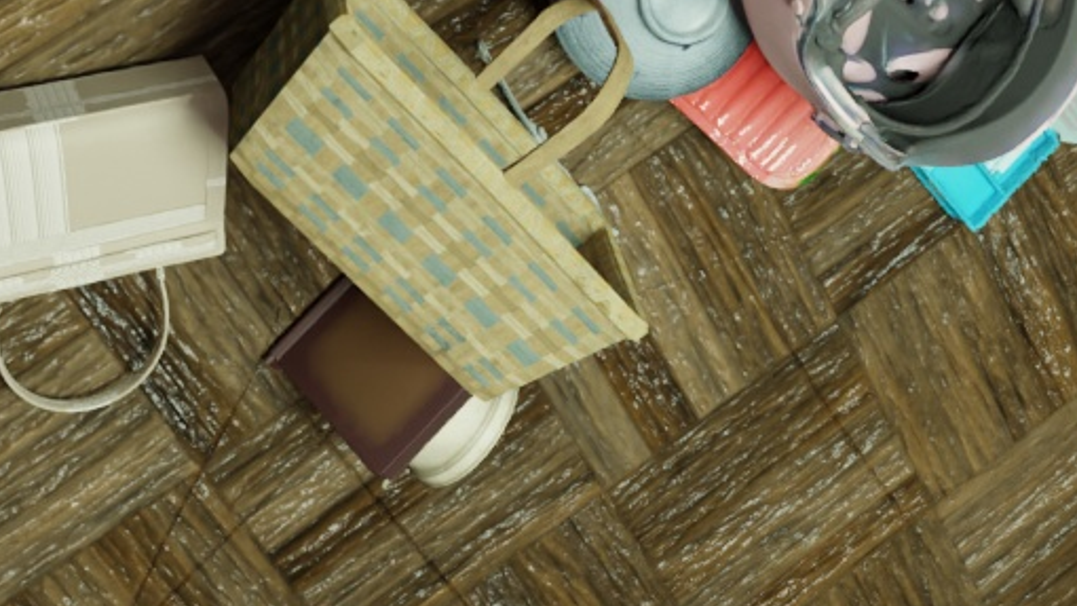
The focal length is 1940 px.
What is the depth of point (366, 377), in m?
1.144
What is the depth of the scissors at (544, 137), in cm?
120.5
